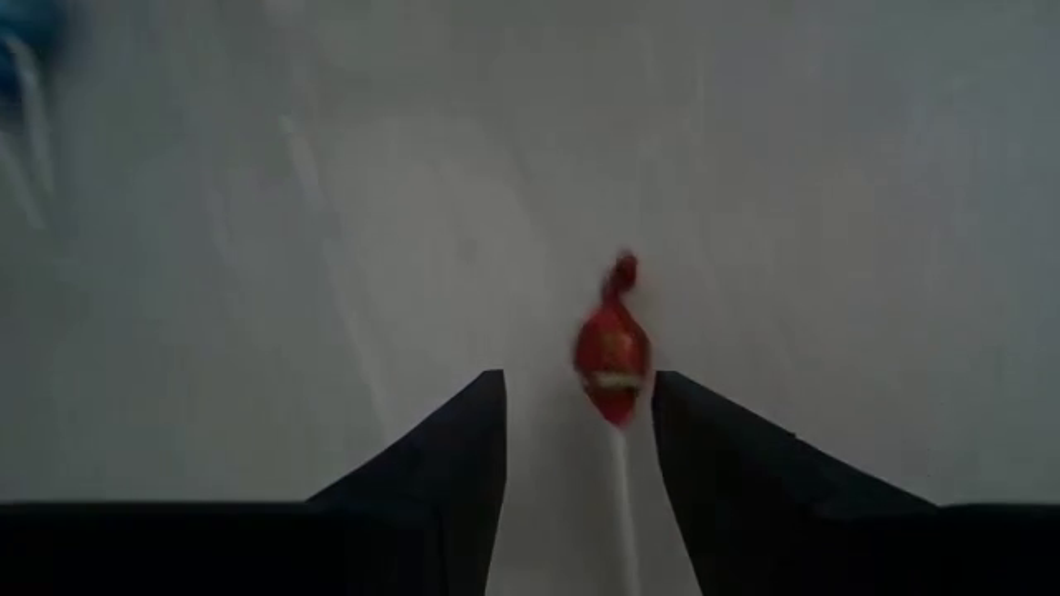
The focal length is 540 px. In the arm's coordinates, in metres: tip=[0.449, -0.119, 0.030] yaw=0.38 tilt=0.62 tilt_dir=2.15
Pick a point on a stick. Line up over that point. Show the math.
Stick: at (625, 490)
Spot straight below the gripper: (593, 400)
Offset right in the image ≈ 0.007 m
Offset up in the image ≈ -0.022 m
Image right, in the arm's axes = (cos(yaw), sin(yaw)) = (cos(0.38), sin(0.38)) = (0.929, 0.371)
Image up, in the arm's axes = (-sin(yaw), cos(yaw)) = (-0.371, 0.929)
Move = offset right * image right + offset up * image up = 0.007 * (0.929, 0.371) + (-0.022) * (-0.371, 0.929) = (0.015, -0.018) m
Goal = tip + move = (0.449, -0.119) + (0.015, -0.018) = (0.464, -0.137) m
Length of the move = sqrt(0.015^2 + (-0.018)^2) = 0.023 m
Lined up before the move (within 0.02 m)? 0.023 >= 0.02, so no
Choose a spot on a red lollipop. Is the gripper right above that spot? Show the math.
Red lollipop: at (611, 355)
Spot straight below the gripper: (593, 400)
Offset right in the image ≈ 0.005 m
Offset up in the image ≈ 0.012 m
Image right, in the arm's axes = (cos(yaw), sin(yaw)) = (cos(0.38), sin(0.38)) = (0.929, 0.371)
Image up, in the arm's axes = (-sin(yaw), cos(yaw)) = (-0.371, 0.929)
Move = offset right * image right + offset up * image up = 0.005 * (0.929, 0.371) + 0.012 * (-0.371, 0.929) = (0.000, 0.013) m
Goal = tip + move = (0.449, -0.119) + (0.000, 0.013) = (0.449, -0.106) m
Length of the move = sqrt(0.000^2 + 0.013^2) = 0.013 m
Lined up (within 0.02 m)? 0.013 < 0.02, so yes
